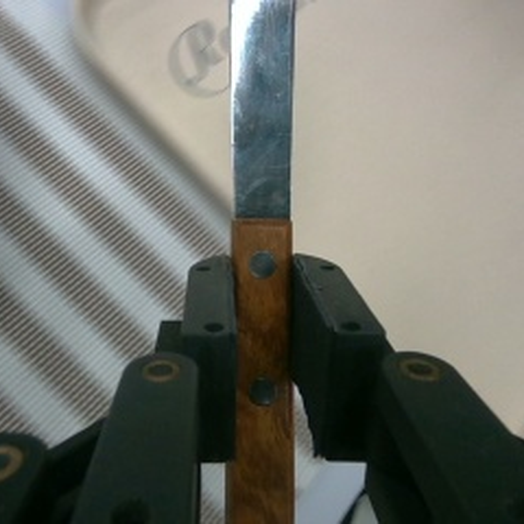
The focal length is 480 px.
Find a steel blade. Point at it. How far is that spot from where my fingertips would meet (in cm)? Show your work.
Where the fingertips would meet: pixel (263, 293), depth ~ 11.4 cm
Steel blade: pixel (263, 108), depth ~ 9.3 cm
Ahead = object depth - fingertip depth = 9.3 - 11.4 = -2.1 cm
Right of the fingertips ~ -0.2 cm
Down from the fingertips ~ -3.8 cm
Straight-line distance = sqrt(ahead**2 + right**2 + down**2) = sqrt((-2.1)**2 + (-0.2)**2 + (-3.8)**2) = 4.3 cm
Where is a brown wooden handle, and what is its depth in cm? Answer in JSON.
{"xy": [263, 361], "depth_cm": 9.3}
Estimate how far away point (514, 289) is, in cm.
22.4
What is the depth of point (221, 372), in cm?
7.3
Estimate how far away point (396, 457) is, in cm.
6.5
